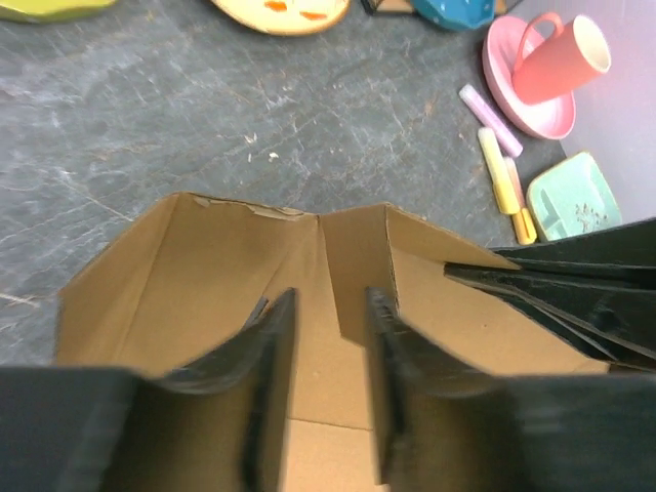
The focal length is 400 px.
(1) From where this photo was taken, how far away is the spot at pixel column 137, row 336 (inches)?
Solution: 10.4
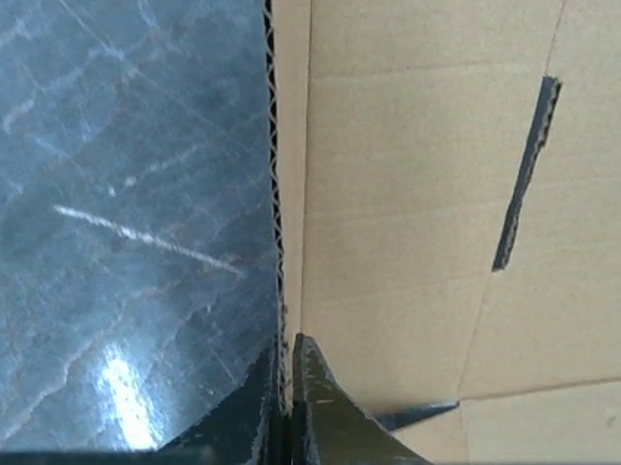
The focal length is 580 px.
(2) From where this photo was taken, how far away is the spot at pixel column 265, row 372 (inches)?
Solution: 4.5
